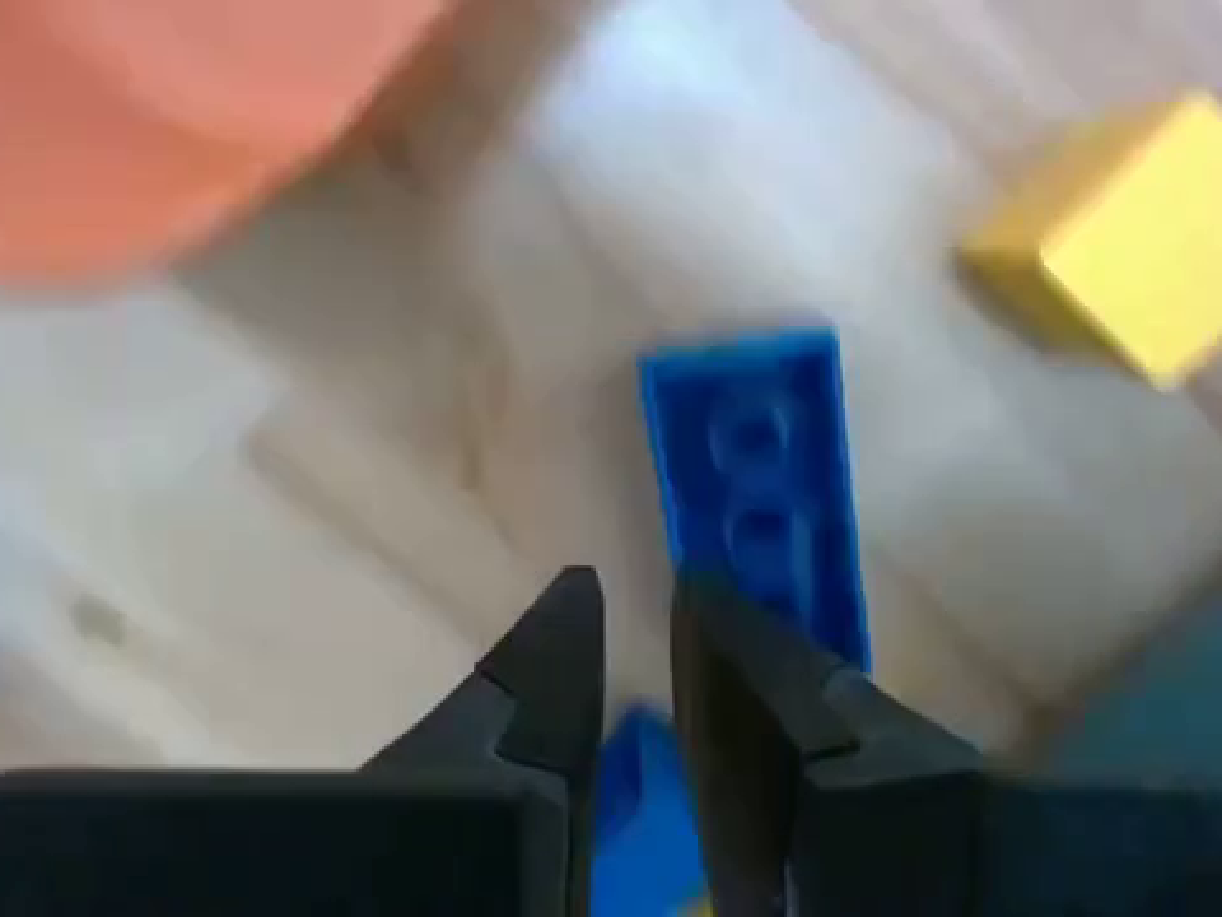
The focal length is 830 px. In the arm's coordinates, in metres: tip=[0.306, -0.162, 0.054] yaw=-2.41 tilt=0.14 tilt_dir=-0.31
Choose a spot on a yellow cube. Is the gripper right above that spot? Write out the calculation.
Yellow cube: at (1154, 233)
Spot straight below the gripper: (618, 488)
Offset right in the image ≈ 0.075 m
Offset up in the image ≈ 0.048 m
Image right, in the arm's axes = (cos(yaw), sin(yaw)) = (cos(-2.41), sin(-2.41)) = (-0.744, -0.668)
Image up, in the arm's axes = (-sin(yaw), cos(yaw)) = (0.668, -0.744)
Move = offset right × image right + offset up × image up = 0.075 × (-0.744, -0.668) + 0.048 × (0.668, -0.744) = (-0.024, -0.086) m
New position = tip + move = (0.306, -0.162) + (-0.024, -0.086) = (0.282, -0.248) m
Length of the move = √((-0.024)² + (-0.086)²) = 0.089 m
Lined up (within 0.02 m)? 0.089 ≥ 0.02, so no
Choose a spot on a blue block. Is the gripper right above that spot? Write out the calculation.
Blue block: at (742, 396)
Spot straight below the gripper: (618, 488)
Offset right in the image ≈ 0.019 m
Offset up in the image ≈ 0.022 m
Image right, in the arm's axes = (cos(yaw), sin(yaw)) = (cos(-2.41), sin(-2.41)) = (-0.744, -0.668)
Image up, in the arm's axes = (-sin(yaw), cos(yaw)) = (0.668, -0.744)
Move = offset right × image right + offset up × image up = 0.019 × (-0.744, -0.668) + 0.022 × (0.668, -0.744) = (0.001, -0.029) m
New position = tip + move = (0.306, -0.162) + (0.001, -0.029) = (0.307, -0.191) m
Length of the move = √(0.001² + (-0.029)²) = 0.029 m
Lined up (within 0.02 m)? 0.029 ≥ 0.02, so no
